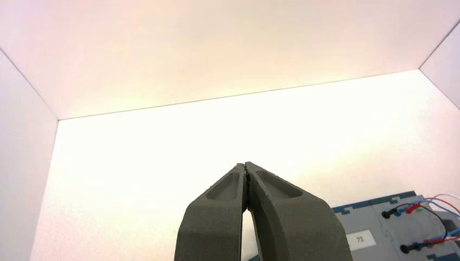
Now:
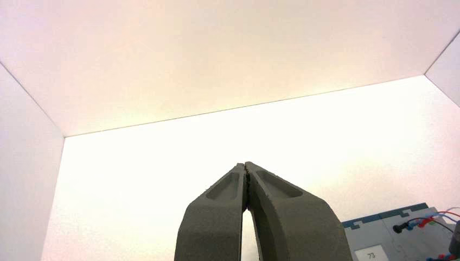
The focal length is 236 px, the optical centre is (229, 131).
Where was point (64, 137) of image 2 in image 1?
[58, 120]
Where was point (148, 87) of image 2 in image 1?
[145, 71]
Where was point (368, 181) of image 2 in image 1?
[360, 170]
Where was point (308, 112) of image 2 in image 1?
[304, 102]
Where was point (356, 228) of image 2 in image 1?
[347, 213]
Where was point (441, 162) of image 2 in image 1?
[431, 153]
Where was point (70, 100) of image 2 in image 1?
[66, 82]
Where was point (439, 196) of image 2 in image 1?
[427, 183]
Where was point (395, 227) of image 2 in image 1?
[383, 213]
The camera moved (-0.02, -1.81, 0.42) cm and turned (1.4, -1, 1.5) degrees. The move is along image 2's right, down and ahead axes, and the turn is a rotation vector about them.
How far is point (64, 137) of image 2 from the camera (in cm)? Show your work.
Match in image 1: (58, 120)
Lens distortion: small
With the camera's turn undone = (58, 120) rotated by (-1.4, 1, -1.5) degrees = (64, 130)
Disparity in y = 130 - 137 = -7 px, too small to triangulate
Depth ≈ 60.2 cm
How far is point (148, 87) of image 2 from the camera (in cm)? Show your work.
Match in image 1: (145, 71)
Lens distortion: small
With the camera's turn undone = (145, 71) rotated by (-1.4, 1, -1.5) degrees = (149, 80)
Disparity in y = 80 - 87 = -7 px, too small to triangulate
Depth ≈ 55.1 cm
